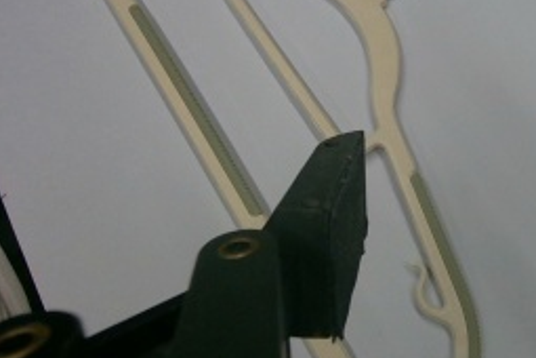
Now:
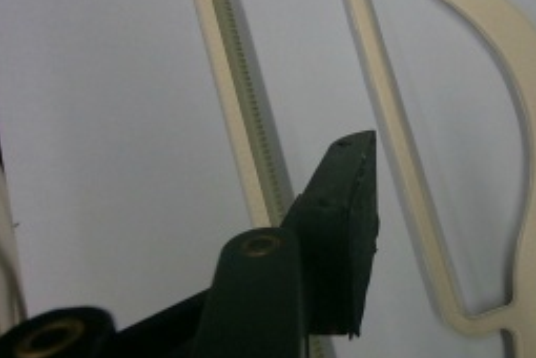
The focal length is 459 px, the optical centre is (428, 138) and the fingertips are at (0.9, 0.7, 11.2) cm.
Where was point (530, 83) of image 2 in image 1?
[355, 6]
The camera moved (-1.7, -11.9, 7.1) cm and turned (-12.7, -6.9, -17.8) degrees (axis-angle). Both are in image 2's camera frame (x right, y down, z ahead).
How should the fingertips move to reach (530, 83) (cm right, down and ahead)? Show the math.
Same point in image 1: (355, 6)
Lens distortion: small
With the camera's turn undone = (355, 6) rotated by (12.7, 6.9, 17.8) degrees = (470, -120)
Disparity in y = -120 - 83 = -203 px
Pixels from centre = -120 - 138 = -258 px
Depth = (focal length * move down - pixels from centre * move ahead) / disparity = (459 * (-11.9) - (-258) * 7.1) / (-203) = (-5462.1 - (-1831.8)) / (-203) = -3630.3 / (-203) = 17.9 cm
Right of the camera = (x - centre x) * depth / focal length = (530 - 428) * 17.9 / 459 = 4.0 cm
Down from the camera = (y - centre y) * depth / focal length = (83 - 138) * 17.9 / 459 = -2.1 cm
From the fingertips = (right, down, depth) - fingertips = (4.0, -2.1, 17.9) - (0.9, 0.7, 11.2) = (3.1, -2.8, 6.7) cm
Between the fingers? no
